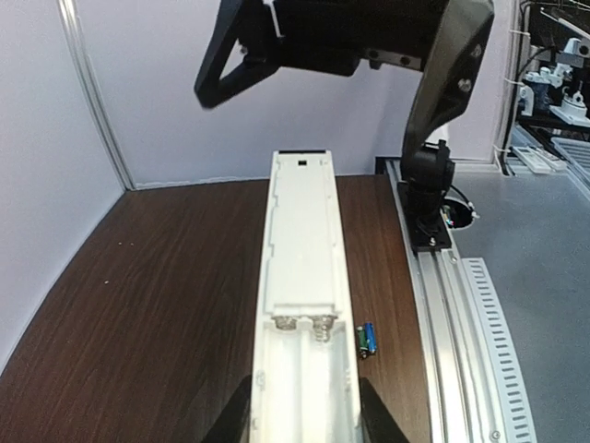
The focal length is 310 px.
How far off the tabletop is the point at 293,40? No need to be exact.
roughly 34 cm

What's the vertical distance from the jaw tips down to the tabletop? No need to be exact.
roughly 25 cm

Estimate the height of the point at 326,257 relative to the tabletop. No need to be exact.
roughly 28 cm

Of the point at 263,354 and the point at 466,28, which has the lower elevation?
the point at 263,354

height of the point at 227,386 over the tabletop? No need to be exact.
roughly 0 cm

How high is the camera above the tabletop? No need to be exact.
roughly 35 cm

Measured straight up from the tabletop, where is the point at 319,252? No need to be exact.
roughly 28 cm

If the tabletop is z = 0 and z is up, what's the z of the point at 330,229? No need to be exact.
roughly 28 cm

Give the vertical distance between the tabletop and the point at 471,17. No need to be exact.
roughly 35 cm

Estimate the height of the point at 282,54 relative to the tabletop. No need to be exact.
roughly 33 cm

